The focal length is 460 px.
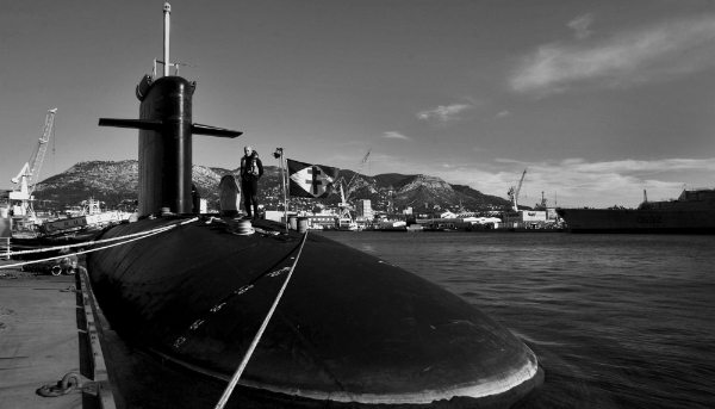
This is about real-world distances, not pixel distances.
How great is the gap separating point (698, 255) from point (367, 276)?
34.2 meters

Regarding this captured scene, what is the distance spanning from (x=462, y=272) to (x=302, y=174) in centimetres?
1432

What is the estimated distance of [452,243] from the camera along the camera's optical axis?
57.8 metres

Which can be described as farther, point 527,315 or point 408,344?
point 527,315

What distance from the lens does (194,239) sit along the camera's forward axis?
7051mm

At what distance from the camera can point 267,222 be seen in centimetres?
859

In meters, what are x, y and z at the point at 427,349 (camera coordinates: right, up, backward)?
(0.58, -1.21, -3.86)

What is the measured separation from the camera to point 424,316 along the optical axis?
14.3 ft

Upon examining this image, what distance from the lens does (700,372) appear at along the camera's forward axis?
595cm

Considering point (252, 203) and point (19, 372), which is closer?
point (19, 372)

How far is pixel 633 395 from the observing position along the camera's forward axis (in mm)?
5168

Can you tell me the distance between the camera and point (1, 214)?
35156 millimetres

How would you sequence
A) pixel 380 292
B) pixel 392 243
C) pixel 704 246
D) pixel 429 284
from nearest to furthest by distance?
pixel 380 292
pixel 429 284
pixel 704 246
pixel 392 243

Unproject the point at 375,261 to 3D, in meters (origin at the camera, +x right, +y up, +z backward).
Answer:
(0.24, -0.74, -6.01)

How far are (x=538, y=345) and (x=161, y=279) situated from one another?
223 inches

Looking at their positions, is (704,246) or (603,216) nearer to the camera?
(704,246)

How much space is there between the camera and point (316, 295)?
4.68m

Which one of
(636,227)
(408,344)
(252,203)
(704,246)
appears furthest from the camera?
(636,227)

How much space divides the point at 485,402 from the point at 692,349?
5.26 metres

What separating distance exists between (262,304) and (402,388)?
1757 millimetres

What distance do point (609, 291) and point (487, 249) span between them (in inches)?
1151

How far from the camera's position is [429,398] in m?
3.57

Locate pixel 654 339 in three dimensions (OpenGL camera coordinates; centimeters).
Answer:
(494, -224, -771)
